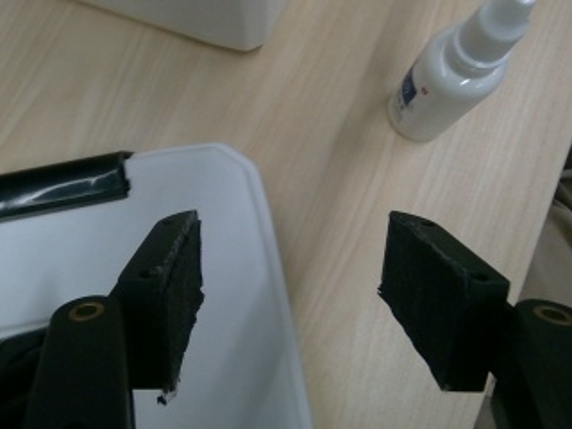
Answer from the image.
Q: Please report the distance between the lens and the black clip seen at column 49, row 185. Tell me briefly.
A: 0.158 meters or so.
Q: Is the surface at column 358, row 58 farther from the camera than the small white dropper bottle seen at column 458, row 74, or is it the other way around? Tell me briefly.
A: The surface at column 358, row 58, by depth.
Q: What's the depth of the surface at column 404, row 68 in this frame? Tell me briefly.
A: I'd estimate 0.201 meters.
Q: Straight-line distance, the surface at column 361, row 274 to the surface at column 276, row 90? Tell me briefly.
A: Around 0.101 meters, point to point.
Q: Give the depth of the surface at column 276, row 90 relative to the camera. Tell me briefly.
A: The surface at column 276, row 90 sits about 0.198 meters away.
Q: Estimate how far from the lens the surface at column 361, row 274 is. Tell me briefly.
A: I'd estimate 0.187 meters.
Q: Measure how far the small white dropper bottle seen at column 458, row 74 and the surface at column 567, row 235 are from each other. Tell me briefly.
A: Roughly 0.225 meters in a straight line.
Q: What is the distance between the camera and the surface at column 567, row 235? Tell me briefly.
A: I'd say 0.300 meters.
